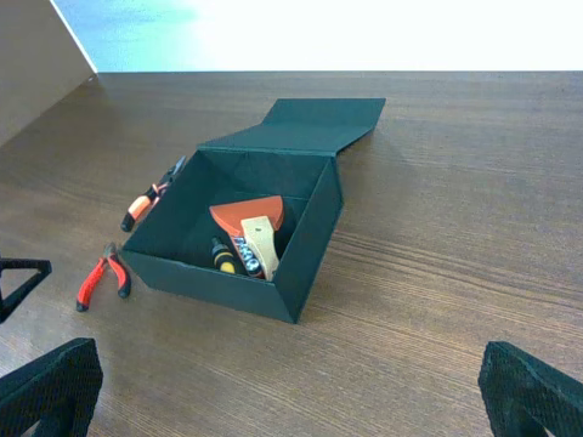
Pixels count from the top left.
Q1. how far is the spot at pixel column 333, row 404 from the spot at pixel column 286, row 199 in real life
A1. 0.274 metres

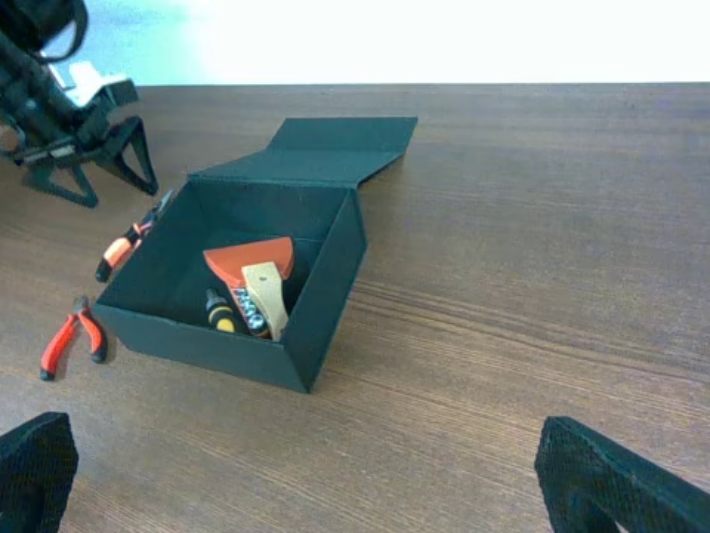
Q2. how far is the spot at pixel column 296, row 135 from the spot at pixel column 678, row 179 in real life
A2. 0.458 metres

